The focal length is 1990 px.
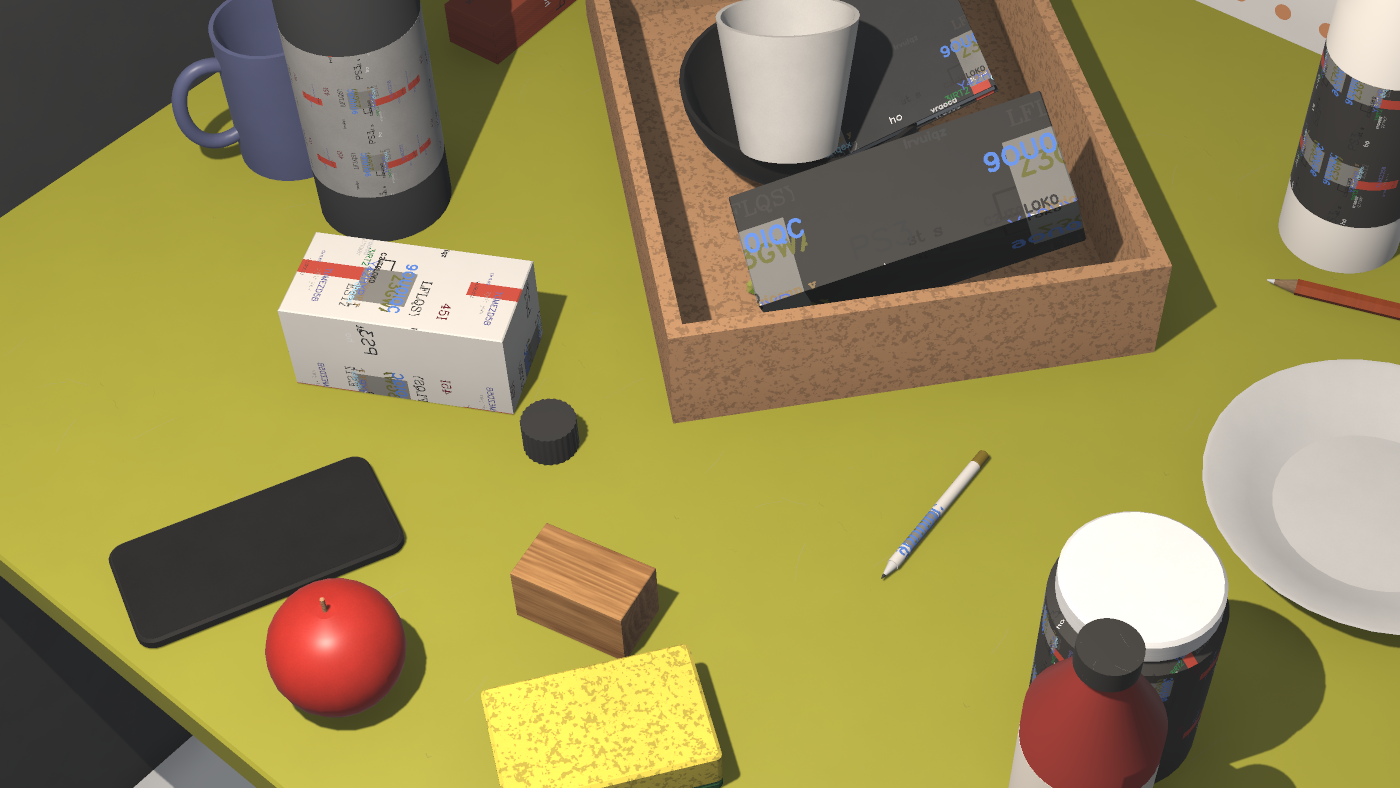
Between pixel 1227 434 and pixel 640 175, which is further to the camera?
pixel 640 175

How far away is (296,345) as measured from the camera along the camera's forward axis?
1.20m

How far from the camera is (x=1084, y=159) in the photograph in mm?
1273

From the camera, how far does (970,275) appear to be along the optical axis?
121.0cm

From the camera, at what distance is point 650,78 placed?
140.3 cm

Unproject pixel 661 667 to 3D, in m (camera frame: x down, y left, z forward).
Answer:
(0.144, 0.020, 1.044)

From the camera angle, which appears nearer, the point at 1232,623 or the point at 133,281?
the point at 1232,623

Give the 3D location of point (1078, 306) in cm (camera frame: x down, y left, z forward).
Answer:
(-5.2, -22.5, 117.9)

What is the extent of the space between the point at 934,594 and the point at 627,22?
1.778 feet

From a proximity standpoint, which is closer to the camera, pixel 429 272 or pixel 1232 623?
pixel 1232 623

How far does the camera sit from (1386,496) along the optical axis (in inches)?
44.82

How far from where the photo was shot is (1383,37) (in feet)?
3.70

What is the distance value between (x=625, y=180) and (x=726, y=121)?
95mm

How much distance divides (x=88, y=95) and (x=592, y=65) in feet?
1.18

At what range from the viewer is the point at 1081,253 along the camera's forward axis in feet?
4.19

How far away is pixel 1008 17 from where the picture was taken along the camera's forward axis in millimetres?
1403

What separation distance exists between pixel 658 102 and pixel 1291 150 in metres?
0.43
